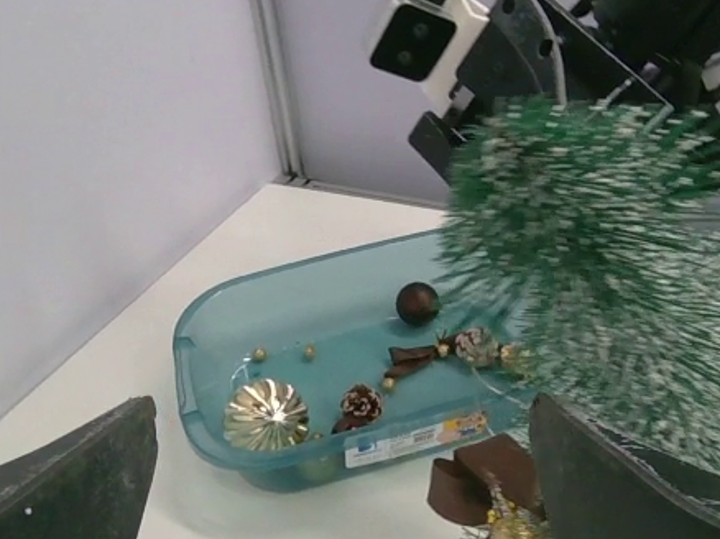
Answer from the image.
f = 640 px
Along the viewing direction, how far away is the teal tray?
27.6 inches
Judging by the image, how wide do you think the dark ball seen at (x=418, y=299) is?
1.7 inches
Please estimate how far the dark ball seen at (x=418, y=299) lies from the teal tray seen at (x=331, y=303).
3.7 inches
